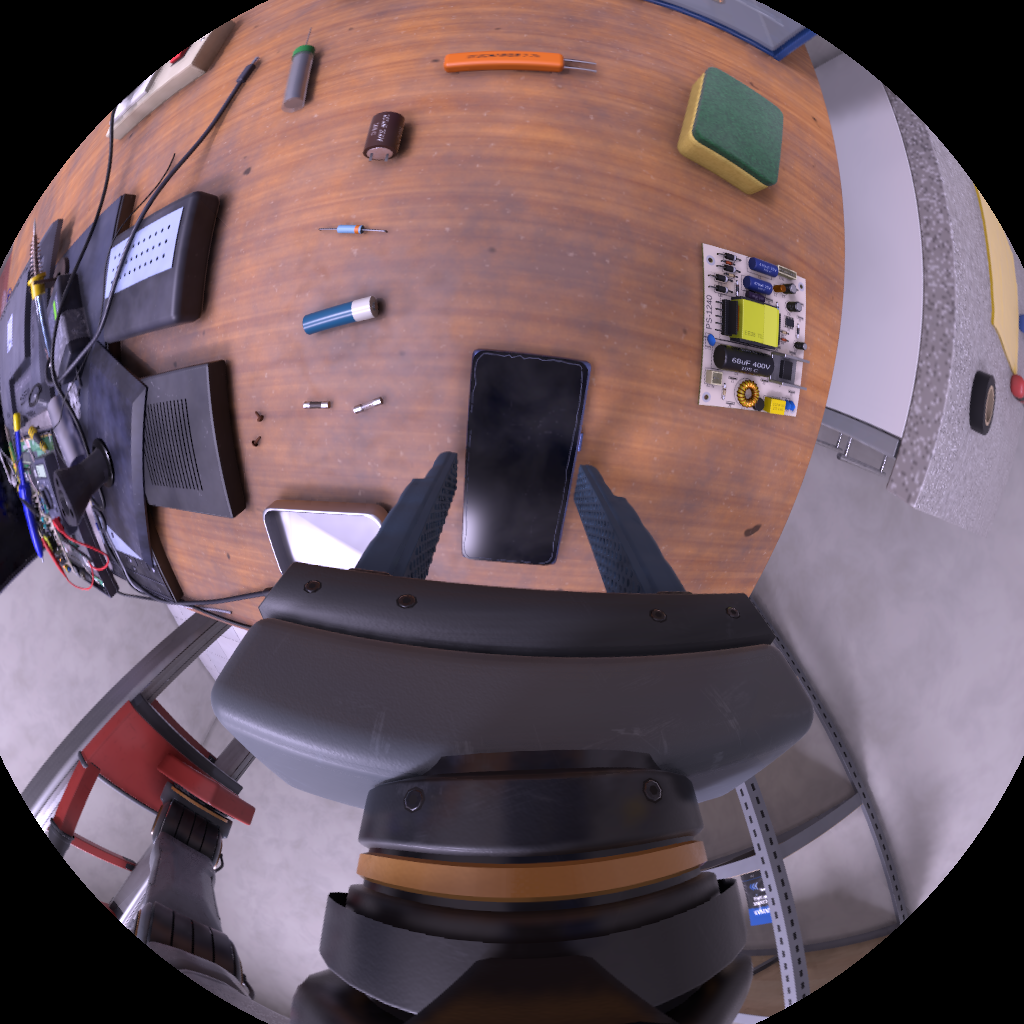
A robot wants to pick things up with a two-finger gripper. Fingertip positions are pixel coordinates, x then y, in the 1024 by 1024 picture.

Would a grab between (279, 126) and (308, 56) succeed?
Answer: No

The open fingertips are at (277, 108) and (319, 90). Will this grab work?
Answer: Yes

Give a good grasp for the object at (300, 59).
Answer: [[276, 89], [334, 64]]

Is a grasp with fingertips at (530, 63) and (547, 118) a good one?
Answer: No

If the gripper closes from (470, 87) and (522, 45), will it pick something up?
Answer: Yes

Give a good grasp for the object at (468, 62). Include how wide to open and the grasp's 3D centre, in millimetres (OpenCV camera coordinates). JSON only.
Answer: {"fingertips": [[501, 43], [518, 89]], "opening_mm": 62, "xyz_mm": [-2, -299, 80]}

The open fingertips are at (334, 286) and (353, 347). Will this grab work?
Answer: Yes

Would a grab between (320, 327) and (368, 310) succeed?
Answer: No

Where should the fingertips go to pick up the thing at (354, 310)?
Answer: [[340, 290], [346, 342]]

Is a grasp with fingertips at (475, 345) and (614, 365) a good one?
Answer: No

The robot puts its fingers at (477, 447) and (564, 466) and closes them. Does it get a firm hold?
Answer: No

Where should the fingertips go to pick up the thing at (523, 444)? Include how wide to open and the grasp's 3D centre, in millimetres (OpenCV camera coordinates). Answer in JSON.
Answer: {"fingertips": [[451, 459], [586, 472]], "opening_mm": 90, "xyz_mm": [5, -31, 223]}

